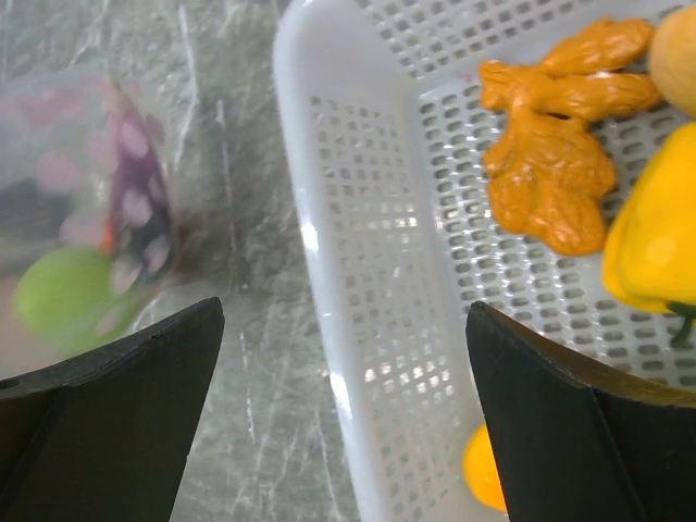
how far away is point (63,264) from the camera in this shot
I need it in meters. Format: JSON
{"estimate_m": 0.294}
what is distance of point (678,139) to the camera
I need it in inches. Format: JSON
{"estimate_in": 7.6}
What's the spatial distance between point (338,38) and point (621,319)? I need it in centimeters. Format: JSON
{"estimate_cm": 23.0}
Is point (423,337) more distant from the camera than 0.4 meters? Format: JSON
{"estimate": false}
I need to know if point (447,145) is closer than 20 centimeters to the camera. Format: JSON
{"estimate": false}
